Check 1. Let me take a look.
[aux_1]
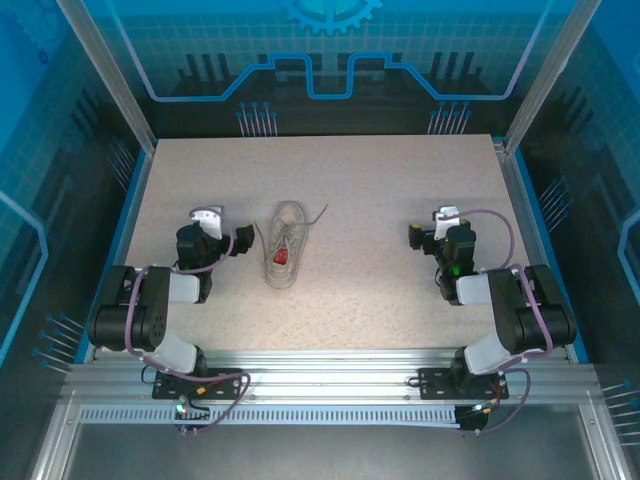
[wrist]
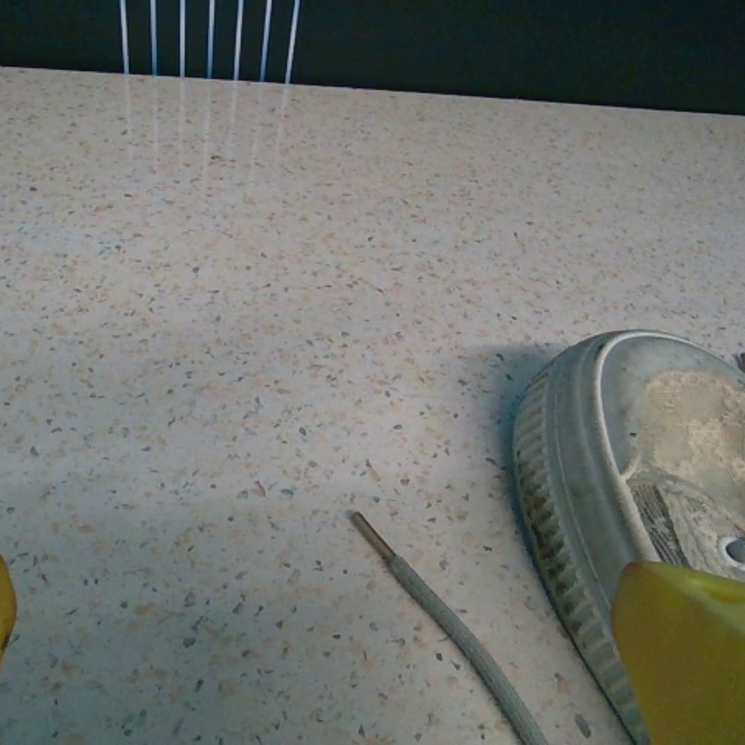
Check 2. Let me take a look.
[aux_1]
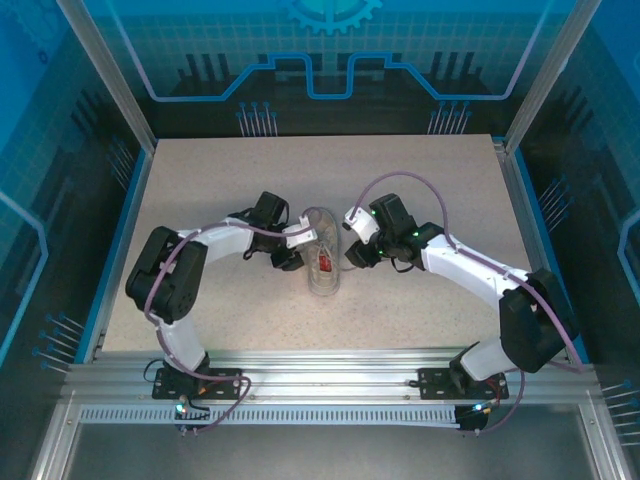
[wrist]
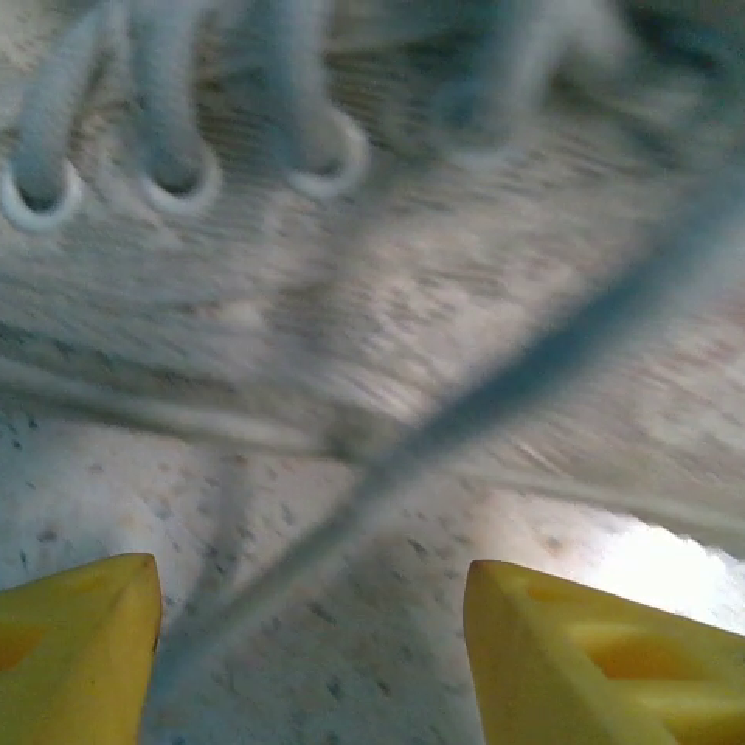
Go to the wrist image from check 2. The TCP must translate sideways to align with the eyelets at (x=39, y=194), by 1.1 inches left.
